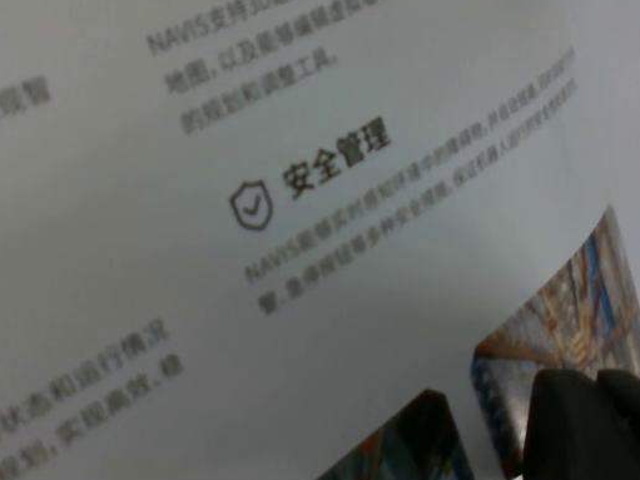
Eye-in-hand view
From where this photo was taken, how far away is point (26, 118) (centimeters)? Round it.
I'd say 8 cm.
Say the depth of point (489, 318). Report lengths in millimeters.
It's roughly 127 mm from the lens.
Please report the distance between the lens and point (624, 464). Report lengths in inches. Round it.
Close to 3 in.
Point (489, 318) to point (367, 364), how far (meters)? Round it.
roughly 0.03 m
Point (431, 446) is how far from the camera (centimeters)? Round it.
Approximately 12 cm.
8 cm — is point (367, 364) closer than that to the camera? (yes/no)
No.
